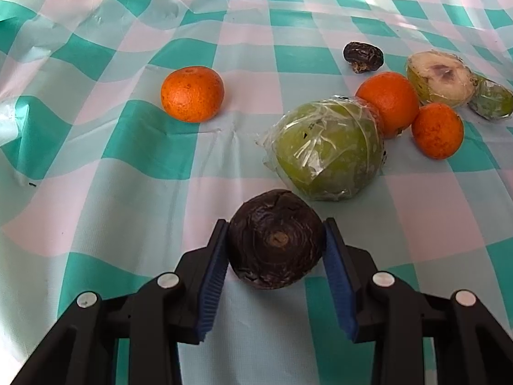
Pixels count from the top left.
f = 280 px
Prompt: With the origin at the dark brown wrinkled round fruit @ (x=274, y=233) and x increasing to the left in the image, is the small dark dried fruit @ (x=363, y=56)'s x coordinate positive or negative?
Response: Negative.

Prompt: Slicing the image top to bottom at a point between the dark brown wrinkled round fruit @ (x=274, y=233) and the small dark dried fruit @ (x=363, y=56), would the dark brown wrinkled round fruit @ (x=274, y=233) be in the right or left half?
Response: Left.

